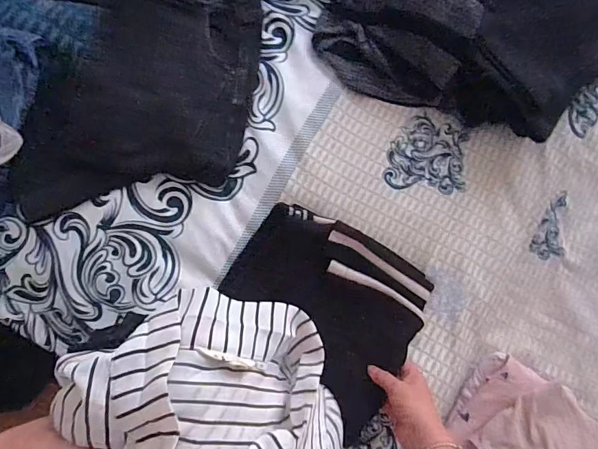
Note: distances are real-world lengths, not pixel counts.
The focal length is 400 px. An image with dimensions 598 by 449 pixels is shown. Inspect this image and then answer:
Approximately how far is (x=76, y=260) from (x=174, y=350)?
37.3cm

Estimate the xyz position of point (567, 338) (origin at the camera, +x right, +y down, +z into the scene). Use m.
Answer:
(0.442, 0.186, 0.658)

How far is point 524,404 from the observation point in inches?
22.81

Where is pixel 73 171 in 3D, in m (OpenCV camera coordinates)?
(-0.314, -0.075, 0.566)

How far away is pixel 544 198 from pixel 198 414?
585 mm

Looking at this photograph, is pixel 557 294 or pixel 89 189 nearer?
pixel 89 189

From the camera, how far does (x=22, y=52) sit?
54.0 centimetres

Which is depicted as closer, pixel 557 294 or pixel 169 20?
pixel 169 20

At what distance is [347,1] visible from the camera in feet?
1.903

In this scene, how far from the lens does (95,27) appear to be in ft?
1.876

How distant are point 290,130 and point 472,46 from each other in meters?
0.274

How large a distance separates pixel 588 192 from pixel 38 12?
90.2 cm

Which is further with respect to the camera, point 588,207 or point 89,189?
point 588,207

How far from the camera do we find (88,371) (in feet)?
0.906

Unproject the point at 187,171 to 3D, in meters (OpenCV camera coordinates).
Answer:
(-0.161, -0.076, 0.580)

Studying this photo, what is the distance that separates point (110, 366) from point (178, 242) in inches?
12.13

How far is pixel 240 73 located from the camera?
58.6cm

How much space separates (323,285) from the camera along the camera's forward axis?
0.567 meters

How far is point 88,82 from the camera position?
554 mm

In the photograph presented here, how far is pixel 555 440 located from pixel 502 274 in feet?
0.763

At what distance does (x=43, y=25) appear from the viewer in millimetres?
574
